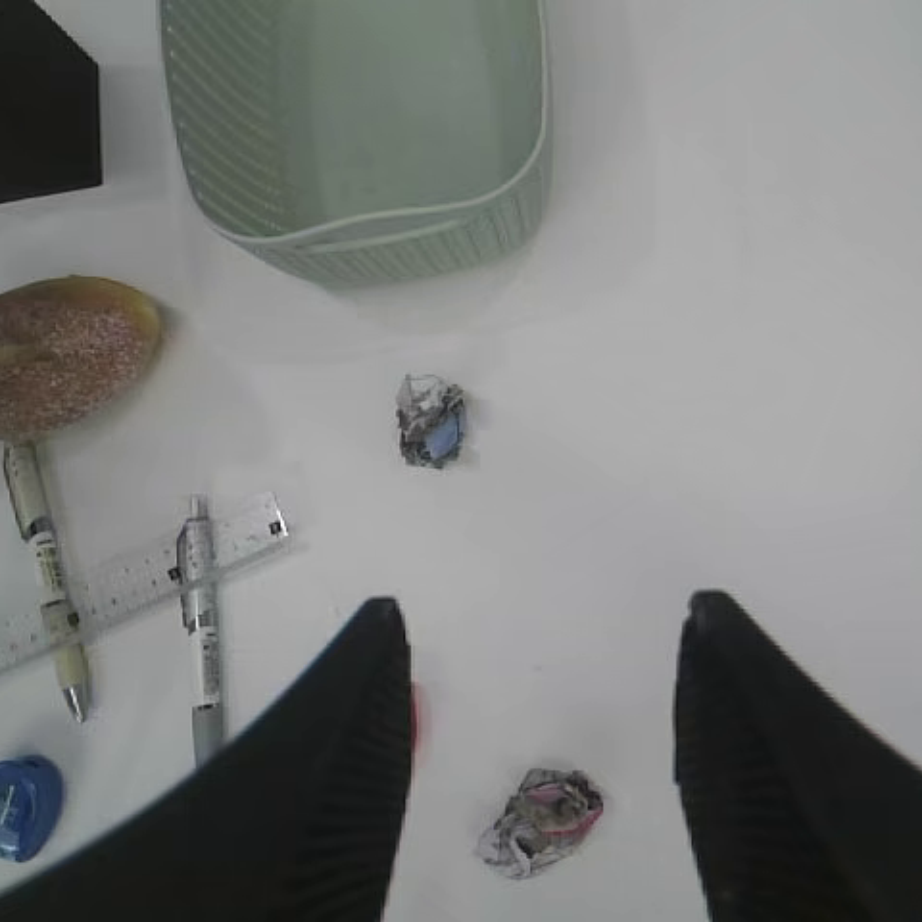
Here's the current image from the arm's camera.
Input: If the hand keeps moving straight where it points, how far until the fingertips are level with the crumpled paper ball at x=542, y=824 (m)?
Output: 0.176
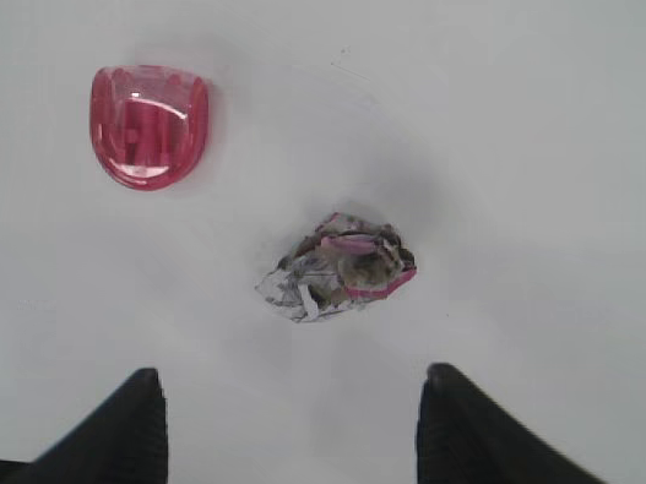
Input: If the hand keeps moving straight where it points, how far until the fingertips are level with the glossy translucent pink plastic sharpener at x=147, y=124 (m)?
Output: 0.099
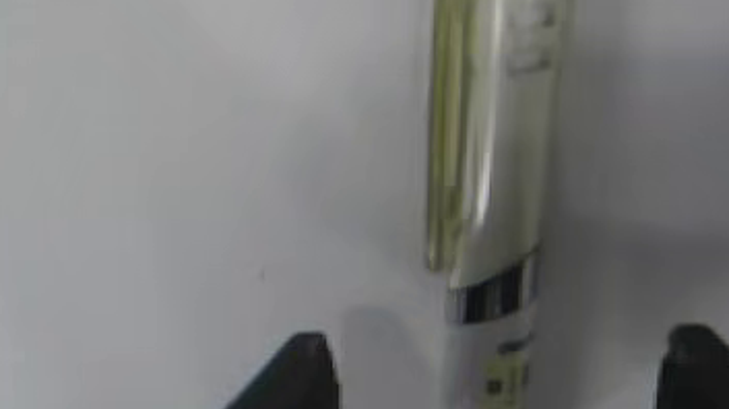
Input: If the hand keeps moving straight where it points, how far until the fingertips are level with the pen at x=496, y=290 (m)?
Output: 0.007
